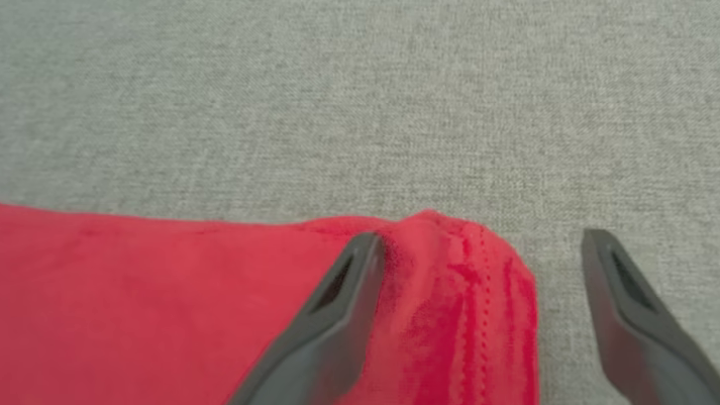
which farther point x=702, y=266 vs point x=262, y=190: Point x=262, y=190.
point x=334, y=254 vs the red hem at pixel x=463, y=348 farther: Point x=334, y=254.
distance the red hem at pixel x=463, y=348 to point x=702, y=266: 7 cm.
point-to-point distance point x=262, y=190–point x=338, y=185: 2 cm.
